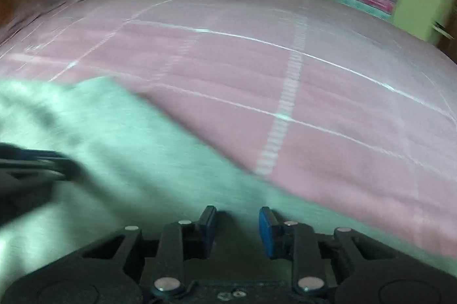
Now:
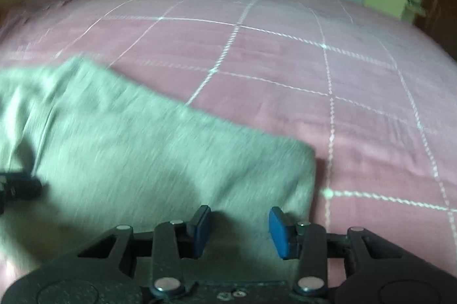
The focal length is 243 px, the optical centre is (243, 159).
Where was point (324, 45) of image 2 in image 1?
[389, 86]
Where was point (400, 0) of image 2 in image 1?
[426, 21]
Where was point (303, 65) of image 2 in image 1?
[377, 115]
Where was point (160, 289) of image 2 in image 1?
on the gripper
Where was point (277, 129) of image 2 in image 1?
[371, 213]
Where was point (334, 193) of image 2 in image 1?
hidden
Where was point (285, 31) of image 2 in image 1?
[346, 64]
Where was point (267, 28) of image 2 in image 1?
[328, 58]
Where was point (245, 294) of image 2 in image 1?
on the gripper
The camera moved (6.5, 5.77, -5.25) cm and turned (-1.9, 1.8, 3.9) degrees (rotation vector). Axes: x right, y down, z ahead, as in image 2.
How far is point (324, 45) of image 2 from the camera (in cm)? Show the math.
Match in image 1: (389, 86)
Lens distortion: too large to triangulate
Depth ≈ 36.4 cm
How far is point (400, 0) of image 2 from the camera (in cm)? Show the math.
Match in image 1: (426, 21)
Lens distortion: too large to triangulate
Depth ≈ 117.3 cm
